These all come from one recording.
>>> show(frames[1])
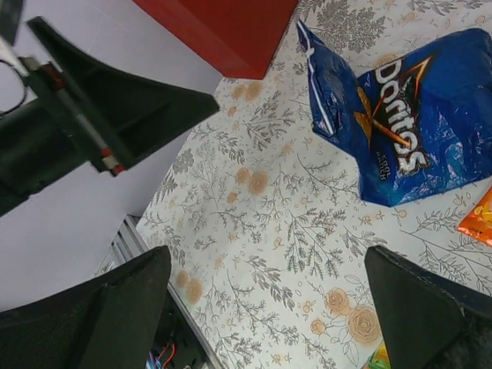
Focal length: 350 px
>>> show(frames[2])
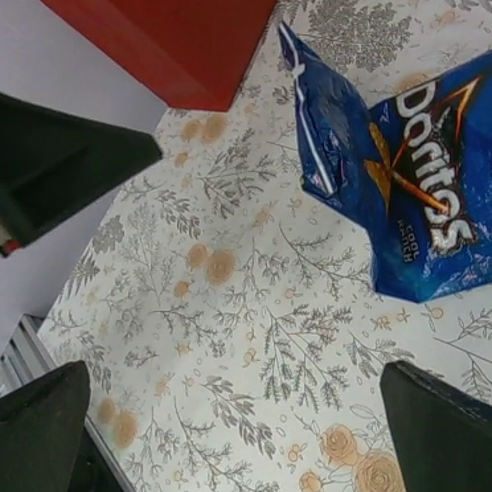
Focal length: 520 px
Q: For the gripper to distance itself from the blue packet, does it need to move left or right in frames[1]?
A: Left.
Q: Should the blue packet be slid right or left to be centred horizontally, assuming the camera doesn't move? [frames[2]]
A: Left.
